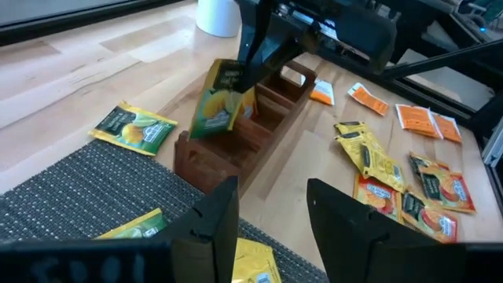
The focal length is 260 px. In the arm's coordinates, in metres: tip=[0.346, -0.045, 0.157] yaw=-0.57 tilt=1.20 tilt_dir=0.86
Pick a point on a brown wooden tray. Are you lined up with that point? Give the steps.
Brown wooden tray: at (235, 149)
Going straight down, the gripper lands: below the picture
Gap right in the picture ≈ 0.012 m
Gap up in the picture ≈ 0.162 m
Picture right, in the arm's axes = (cos(yaw), sin(yaw)) = (cos(-0.57), sin(-0.57)) = (0.842, -0.540)
Picture up, in the arm's axes = (-sin(yaw), cos(yaw)) = (0.540, 0.842)
Move = gap right × picture right + gap up × picture up = 0.012 × (0.842, -0.540) + 0.162 × (0.540, 0.842) = (0.098, 0.130) m
Goal = tip + move = (0.346, -0.045) + (0.098, 0.130) = (0.444, 0.085) m
Distance to move = √(0.098² + 0.130²) = 0.163 m
Lined up (within 0.02 m)? 0.163 ≥ 0.02, so no
